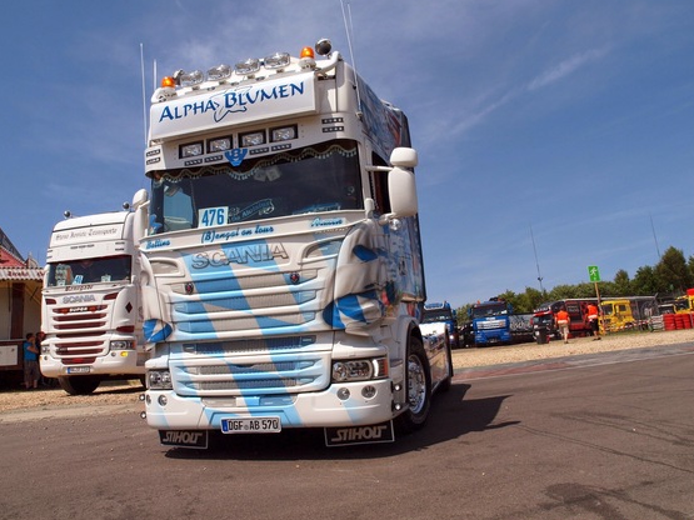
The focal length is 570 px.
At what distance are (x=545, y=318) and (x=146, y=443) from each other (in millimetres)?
32295

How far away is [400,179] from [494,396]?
513 centimetres

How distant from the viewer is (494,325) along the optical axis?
107 ft

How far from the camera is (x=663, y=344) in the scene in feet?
58.8

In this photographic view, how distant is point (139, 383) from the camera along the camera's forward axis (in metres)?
19.1

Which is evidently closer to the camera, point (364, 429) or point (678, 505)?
point (678, 505)

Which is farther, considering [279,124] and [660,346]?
[660,346]

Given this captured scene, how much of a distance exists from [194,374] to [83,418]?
18.2ft

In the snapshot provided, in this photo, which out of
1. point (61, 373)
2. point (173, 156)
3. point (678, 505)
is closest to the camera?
point (678, 505)

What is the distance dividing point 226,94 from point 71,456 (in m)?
4.28

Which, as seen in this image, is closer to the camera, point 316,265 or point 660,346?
point 316,265

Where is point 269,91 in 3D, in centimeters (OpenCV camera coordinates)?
(-79, -171, 579)

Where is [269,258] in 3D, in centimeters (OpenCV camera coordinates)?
(-73, -2, 532)

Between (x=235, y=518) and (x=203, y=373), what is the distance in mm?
1893

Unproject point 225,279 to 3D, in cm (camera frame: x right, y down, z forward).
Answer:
(-116, 18, 543)

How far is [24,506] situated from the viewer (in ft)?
14.3

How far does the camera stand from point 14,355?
17544 mm

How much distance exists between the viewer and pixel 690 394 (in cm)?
768

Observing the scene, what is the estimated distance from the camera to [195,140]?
6066 mm

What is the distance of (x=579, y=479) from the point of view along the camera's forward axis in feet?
13.7

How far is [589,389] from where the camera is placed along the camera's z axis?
29.3ft

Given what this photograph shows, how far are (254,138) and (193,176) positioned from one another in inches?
31.2

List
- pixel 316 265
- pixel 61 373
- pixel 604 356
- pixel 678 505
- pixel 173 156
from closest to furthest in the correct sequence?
pixel 678 505 < pixel 316 265 < pixel 173 156 < pixel 61 373 < pixel 604 356
